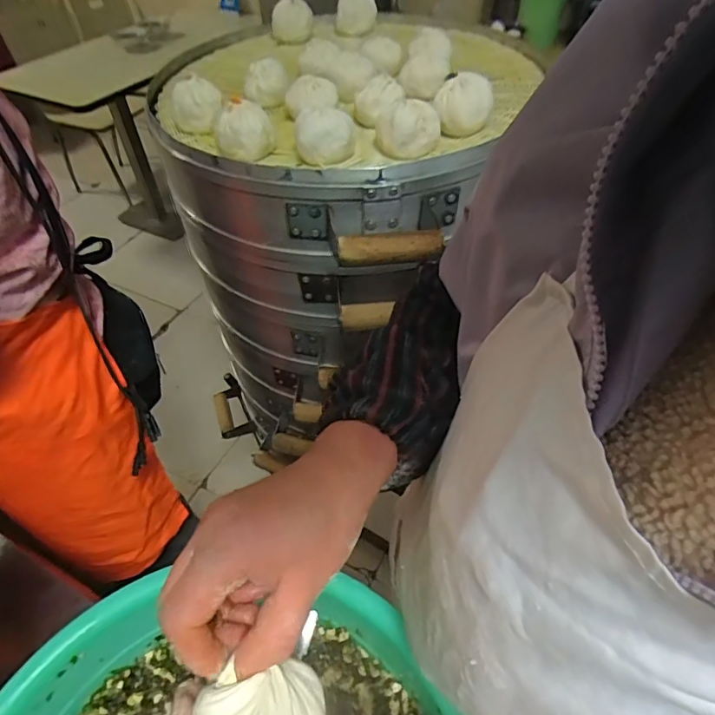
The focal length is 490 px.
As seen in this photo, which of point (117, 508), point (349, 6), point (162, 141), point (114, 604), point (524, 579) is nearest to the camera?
point (524, 579)

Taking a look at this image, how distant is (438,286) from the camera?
35.9 cm

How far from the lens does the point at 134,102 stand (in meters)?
2.018

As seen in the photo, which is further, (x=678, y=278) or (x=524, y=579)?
(x=524, y=579)

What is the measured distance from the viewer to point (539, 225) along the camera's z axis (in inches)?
8.21

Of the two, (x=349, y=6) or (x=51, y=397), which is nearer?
(x=51, y=397)

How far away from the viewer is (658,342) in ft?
0.539

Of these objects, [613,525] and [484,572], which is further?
[484,572]

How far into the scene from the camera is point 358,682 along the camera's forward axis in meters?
0.388

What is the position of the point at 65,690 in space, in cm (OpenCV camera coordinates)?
(-22.6, 25.8, 37.9)

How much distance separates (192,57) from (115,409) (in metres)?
0.536

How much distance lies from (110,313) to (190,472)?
896 mm

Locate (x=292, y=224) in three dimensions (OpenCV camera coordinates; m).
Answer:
(-0.070, -0.145, 0.533)

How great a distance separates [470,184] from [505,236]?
0.350 m

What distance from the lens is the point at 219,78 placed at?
0.710 metres

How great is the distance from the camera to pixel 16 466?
57.3 cm

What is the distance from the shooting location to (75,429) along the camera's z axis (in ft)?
1.978

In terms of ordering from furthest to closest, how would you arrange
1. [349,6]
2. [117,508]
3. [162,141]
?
1. [349,6]
2. [117,508]
3. [162,141]

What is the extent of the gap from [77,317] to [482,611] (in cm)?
54.1

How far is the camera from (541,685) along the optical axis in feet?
0.625

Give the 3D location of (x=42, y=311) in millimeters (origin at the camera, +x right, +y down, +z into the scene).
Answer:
(-353, -51, 548)

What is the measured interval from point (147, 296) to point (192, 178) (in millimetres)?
1509

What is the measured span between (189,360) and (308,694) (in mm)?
1681
